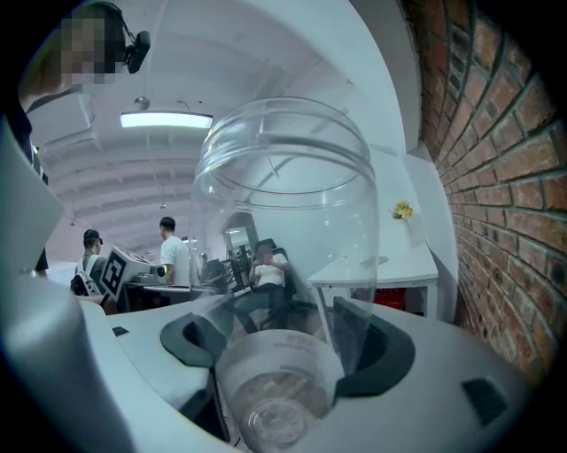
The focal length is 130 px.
true distance point (394, 252) to point (380, 183) - 58.3 cm
farther-by point (171, 157) vs point (394, 252) - 147.9 cm
true distance point (401, 199) to point (178, 165) - 416.9 cm
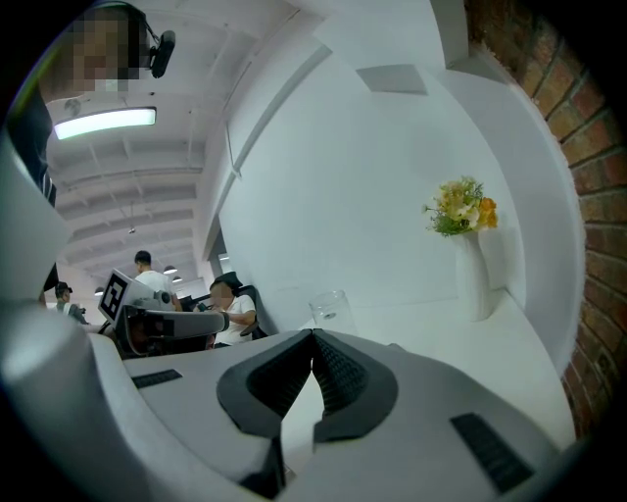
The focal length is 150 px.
true distance point (397, 254) to the cup at (330, 306) - 39.6 cm
farther-by point (210, 188) vs point (400, 222) - 142.7 cm
true distance point (245, 172) to point (304, 185) - 81.4 cm
